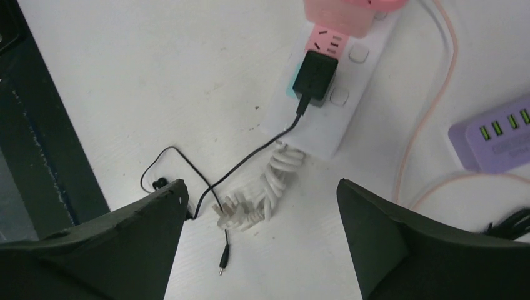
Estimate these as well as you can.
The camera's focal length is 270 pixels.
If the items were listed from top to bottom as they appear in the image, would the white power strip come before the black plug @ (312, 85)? no
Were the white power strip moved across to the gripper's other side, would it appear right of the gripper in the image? no
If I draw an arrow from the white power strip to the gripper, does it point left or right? left
